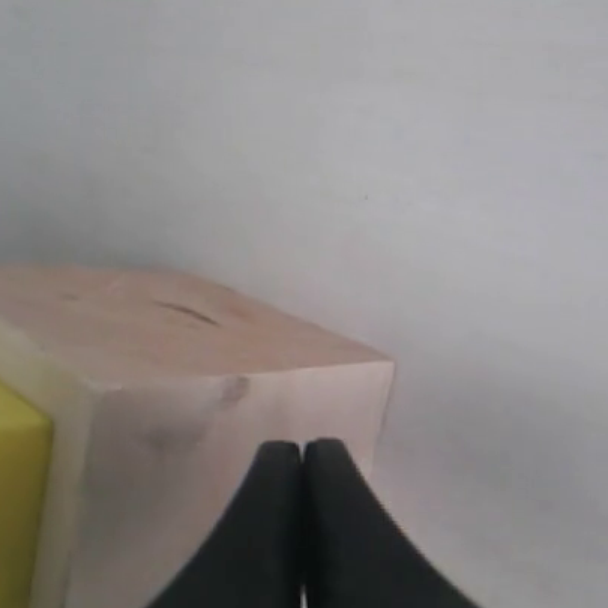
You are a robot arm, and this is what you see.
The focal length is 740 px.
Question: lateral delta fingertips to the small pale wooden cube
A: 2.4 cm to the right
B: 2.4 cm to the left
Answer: B

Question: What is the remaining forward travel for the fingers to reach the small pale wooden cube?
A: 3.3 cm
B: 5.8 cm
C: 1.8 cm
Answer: C

